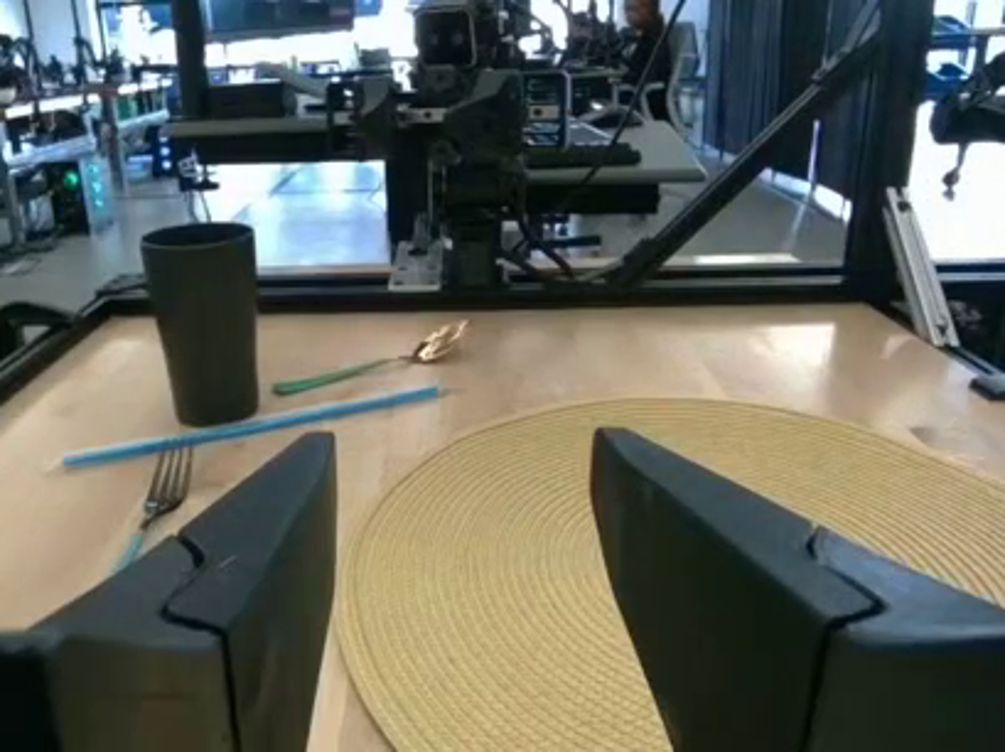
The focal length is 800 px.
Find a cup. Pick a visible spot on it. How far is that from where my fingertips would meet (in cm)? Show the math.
Where the fingertips would meet: pixel (459, 457), depth ~ 11.0 cm
Cup: pixel (202, 323), depth ~ 52.5 cm
Ahead = object depth - fingertip depth = 52.5 - 11.0 = 41.5 cm
Right of the fingertips ~ -13.0 cm
Down from the fingertips ~ -1.6 cm
Distance = sqrt(ahead**2 + right**2 + down**2) = sqrt(41.5**2 + (-13.0)**2 + (-1.6)**2) = 43.5 cm
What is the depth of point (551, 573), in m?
0.38
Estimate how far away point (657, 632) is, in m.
0.09
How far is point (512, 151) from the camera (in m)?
0.59
